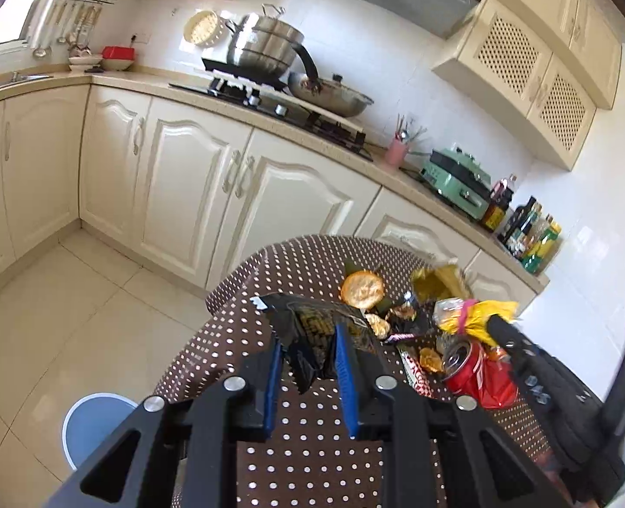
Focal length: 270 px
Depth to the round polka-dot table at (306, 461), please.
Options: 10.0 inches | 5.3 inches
5.3 inches
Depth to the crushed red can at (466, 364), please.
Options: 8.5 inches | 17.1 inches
8.5 inches
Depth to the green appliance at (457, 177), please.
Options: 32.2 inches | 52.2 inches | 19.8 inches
32.2 inches
